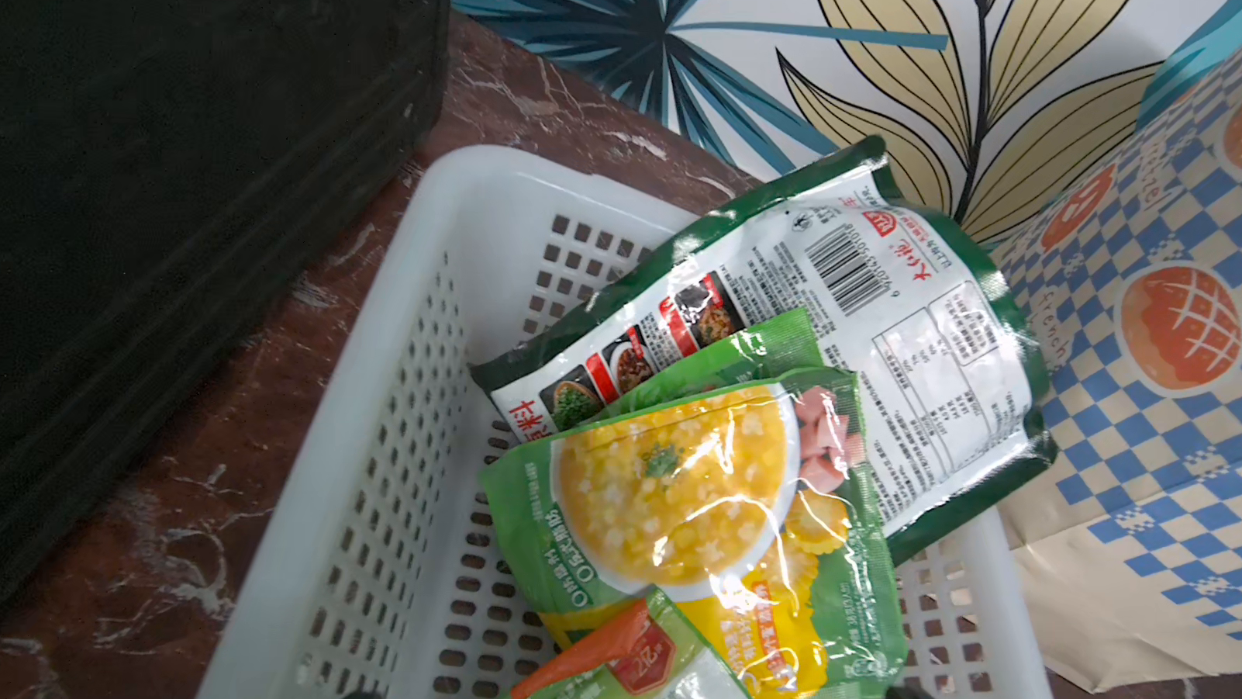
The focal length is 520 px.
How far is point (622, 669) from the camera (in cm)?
19.6
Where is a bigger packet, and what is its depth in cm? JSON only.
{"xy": [822, 243], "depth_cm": 22.0}
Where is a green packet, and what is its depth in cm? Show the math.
Position in the image: (713, 496)
Opposite edges: (524, 595), (880, 525)
Size in the image = √((880 − 524)² + (595 − 525)²) = 363 px
Real size ≈ 14.6 cm
Depth = focal length × real size / size in the image = 520 × 14.6 / 363 = 20.9 cm
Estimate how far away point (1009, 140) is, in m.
0.45
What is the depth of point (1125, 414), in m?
0.24
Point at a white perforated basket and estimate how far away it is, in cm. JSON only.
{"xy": [382, 602], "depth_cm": 17.7}
